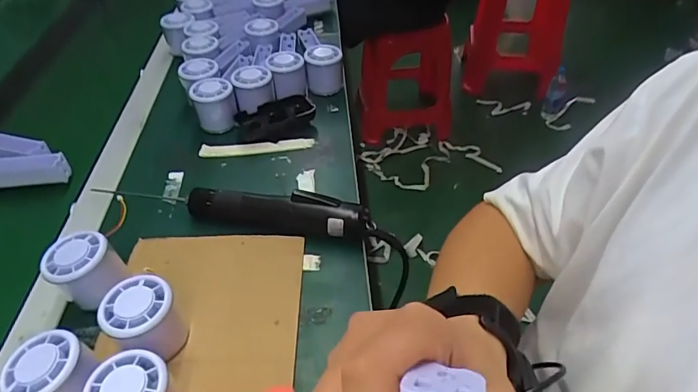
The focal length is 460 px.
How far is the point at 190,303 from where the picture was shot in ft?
1.419

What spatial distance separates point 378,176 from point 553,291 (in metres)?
1.266

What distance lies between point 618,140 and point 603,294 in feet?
0.309

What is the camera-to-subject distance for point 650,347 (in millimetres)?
232

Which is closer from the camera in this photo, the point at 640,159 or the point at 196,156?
the point at 640,159

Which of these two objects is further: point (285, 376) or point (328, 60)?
point (328, 60)

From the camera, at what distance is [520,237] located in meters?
0.366

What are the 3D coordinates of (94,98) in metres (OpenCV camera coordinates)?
(-0.444, -0.170, 0.803)

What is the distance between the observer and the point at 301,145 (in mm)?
601

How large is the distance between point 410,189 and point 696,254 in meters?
1.381

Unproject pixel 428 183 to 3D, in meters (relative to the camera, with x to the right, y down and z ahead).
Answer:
(0.280, -0.042, 1.624)

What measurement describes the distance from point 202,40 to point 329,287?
40.8 cm

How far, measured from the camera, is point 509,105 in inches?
75.62

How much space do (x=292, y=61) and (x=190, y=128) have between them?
6.49 inches

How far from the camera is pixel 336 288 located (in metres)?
0.457

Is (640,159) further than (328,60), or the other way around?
(328,60)

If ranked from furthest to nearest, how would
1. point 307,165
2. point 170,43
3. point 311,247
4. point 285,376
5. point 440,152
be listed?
point 440,152
point 170,43
point 307,165
point 311,247
point 285,376

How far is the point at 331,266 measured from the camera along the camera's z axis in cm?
47.1

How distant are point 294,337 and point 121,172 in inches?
14.41

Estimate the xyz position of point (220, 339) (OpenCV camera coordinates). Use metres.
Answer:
(-0.115, 0.128, 0.411)

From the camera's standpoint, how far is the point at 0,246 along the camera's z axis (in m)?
0.587

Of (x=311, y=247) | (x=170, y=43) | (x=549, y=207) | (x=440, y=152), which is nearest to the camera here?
(x=549, y=207)

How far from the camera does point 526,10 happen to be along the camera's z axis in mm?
2449
